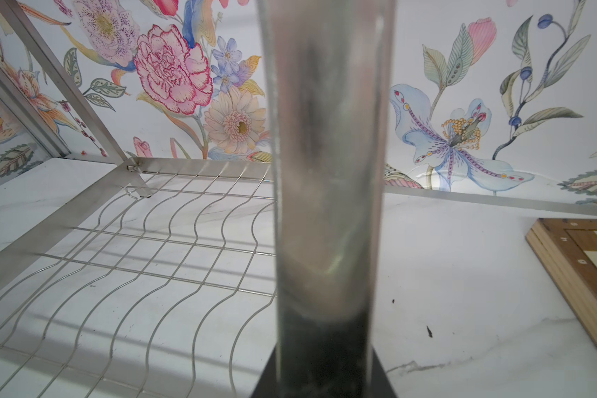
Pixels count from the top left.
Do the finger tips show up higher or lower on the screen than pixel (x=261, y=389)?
higher
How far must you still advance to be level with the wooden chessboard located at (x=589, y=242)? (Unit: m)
0.129
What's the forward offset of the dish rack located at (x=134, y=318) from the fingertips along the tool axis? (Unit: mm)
111
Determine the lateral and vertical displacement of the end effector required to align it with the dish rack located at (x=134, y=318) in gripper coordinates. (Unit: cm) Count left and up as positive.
(+19.6, -13.2)
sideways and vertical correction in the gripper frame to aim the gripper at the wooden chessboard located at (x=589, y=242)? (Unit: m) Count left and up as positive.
(-0.275, -0.056)
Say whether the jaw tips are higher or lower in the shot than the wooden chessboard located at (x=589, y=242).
lower
